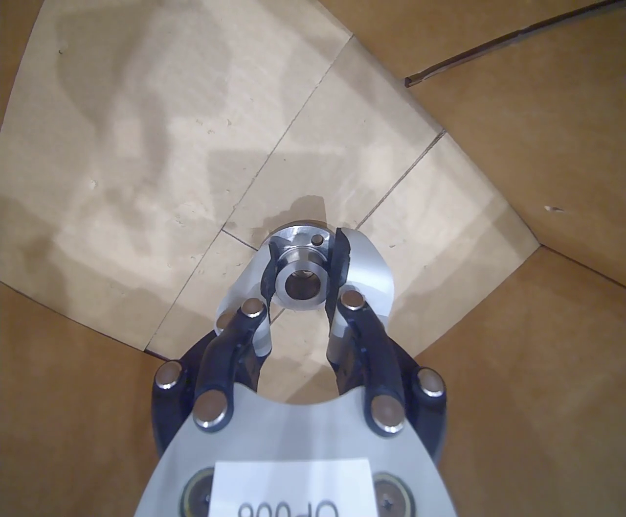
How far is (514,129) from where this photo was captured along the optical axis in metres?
0.080

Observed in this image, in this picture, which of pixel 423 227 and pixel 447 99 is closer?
pixel 447 99

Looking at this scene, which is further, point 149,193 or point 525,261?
point 525,261

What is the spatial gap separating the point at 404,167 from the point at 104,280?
0.183 meters

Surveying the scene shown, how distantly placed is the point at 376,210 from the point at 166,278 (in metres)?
0.129

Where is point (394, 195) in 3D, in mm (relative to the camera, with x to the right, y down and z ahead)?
(49, -30, 131)

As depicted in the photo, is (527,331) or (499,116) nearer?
(499,116)

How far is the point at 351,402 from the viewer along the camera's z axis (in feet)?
0.193

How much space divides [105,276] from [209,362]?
0.364 ft

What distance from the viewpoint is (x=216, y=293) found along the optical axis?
0.146 metres

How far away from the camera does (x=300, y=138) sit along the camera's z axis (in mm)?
115

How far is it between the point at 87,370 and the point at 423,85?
231mm

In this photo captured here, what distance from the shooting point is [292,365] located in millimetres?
177

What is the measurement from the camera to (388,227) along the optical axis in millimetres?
139

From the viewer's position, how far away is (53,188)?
4.29 inches

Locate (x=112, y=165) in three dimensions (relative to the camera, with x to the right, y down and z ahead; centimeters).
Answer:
(-9.4, -4.1, 10.9)

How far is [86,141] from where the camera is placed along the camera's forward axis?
0.103m
